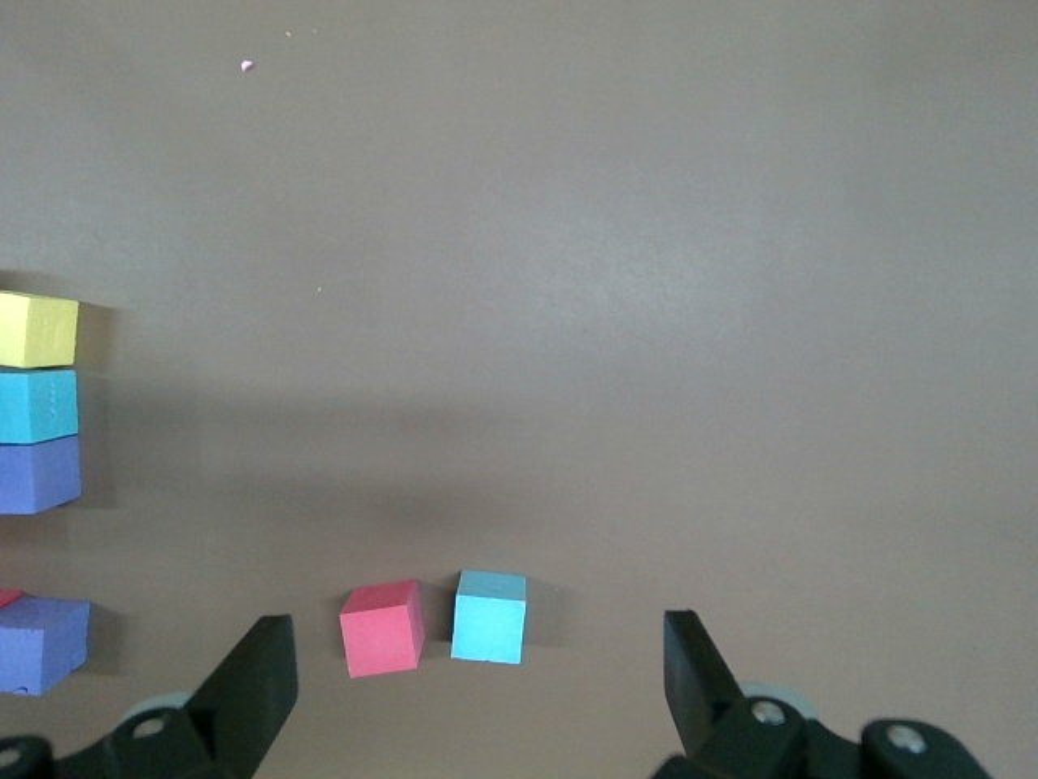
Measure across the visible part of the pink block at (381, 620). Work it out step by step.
Real size ≈ 7.7 cm
Edge pixels: (376, 584), (388, 671)
Apparent size = √((388 − 376)² + (671 − 584)²) = 88 px
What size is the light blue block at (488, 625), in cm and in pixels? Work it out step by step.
Real size ≈ 7.7 cm
Edge pixels: (485, 661), (493, 572)
Apparent size = √((493 − 485)² + (661 − 572)²) = 89 px
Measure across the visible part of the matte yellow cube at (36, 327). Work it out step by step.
Real size ≈ 6.0 cm
Edge pixels: (34, 367), (39, 296)
Apparent size = √((39 − 34)² + (367 − 296)²) = 71 px
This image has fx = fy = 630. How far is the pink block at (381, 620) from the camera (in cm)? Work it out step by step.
Distance = focal length × real size ÷ apparent size = 630 × 7.7 ÷ 88 = 55.1 cm
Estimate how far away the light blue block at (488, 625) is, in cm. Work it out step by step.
Distance = focal length × real size ÷ apparent size = 630 × 7.7 ÷ 89 = 54.5 cm
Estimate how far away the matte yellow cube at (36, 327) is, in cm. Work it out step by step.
Distance = focal length × real size ÷ apparent size = 630 × 6.0 ÷ 71 = 53.2 cm
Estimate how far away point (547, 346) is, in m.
0.576
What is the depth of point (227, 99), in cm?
54.9
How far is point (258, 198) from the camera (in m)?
0.558
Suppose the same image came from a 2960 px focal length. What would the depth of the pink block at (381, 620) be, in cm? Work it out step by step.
Distance = focal length × real size ÷ apparent size = 2960 × 7.7 ÷ 88 = 259.0 cm
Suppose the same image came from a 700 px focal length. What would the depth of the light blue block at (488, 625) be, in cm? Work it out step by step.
Distance = focal length × real size ÷ apparent size = 700 × 7.7 ÷ 89 = 60.6 cm
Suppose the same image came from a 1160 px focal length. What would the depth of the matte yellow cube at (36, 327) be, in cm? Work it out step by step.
Distance = focal length × real size ÷ apparent size = 1160 × 6.0 ÷ 71 = 98.0 cm
